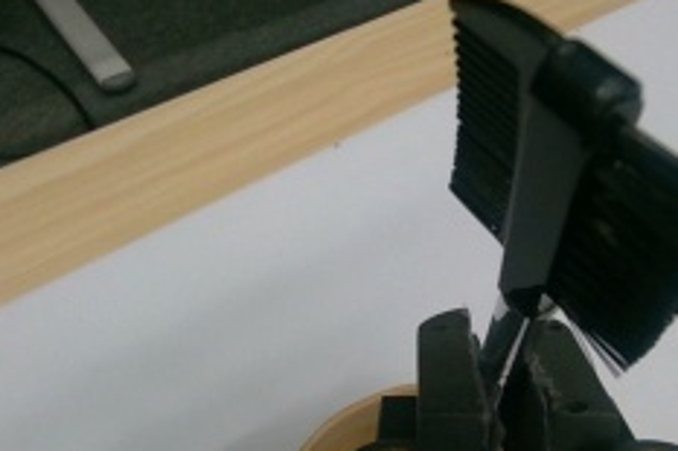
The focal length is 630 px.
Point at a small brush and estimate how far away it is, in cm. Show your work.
Location: (615, 225)
Opposite edges: (580, 46), (625, 368)
Apparent size = √((625 - 580)² + (368 - 46)²) = 325 px
True size ≈ 4.0 cm
Distance = focal length × true size / apparent size = 630 × 4.0 / 325 = 7.8 cm
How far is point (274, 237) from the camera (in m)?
0.31
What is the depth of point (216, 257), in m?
0.30
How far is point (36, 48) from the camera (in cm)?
123.9
